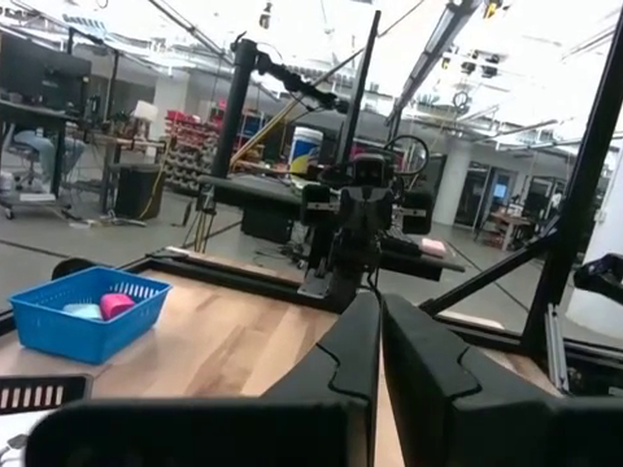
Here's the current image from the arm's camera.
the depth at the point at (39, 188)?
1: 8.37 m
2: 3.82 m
2: 3.82 m
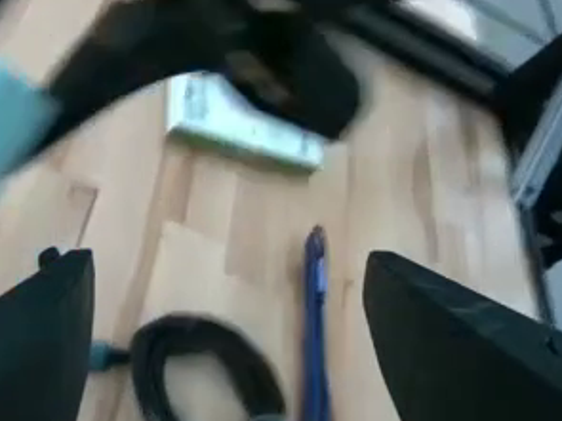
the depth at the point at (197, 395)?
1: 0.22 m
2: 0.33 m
2: 0.33 m
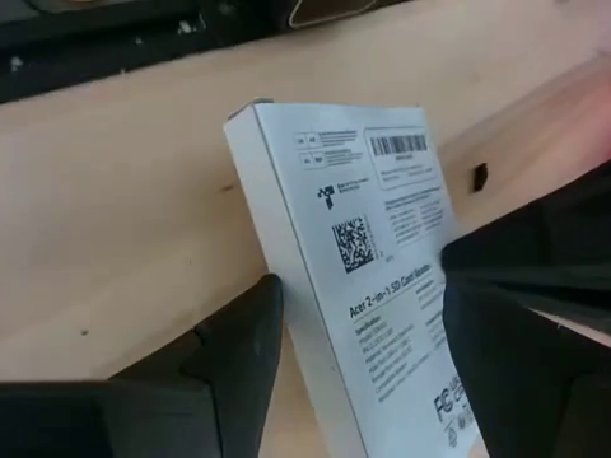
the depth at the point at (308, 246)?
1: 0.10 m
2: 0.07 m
1: 0.10 m
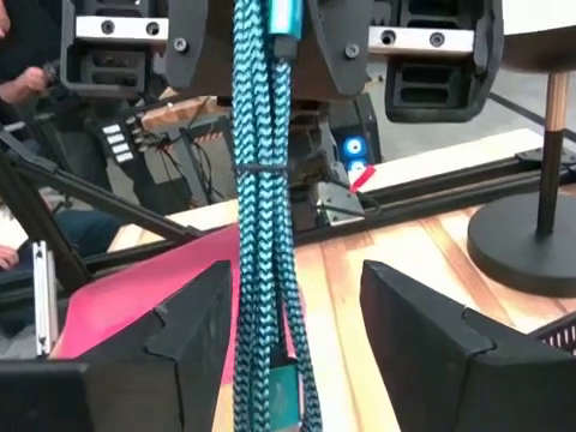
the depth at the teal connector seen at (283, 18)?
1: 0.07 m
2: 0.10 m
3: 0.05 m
2: 0.10 m
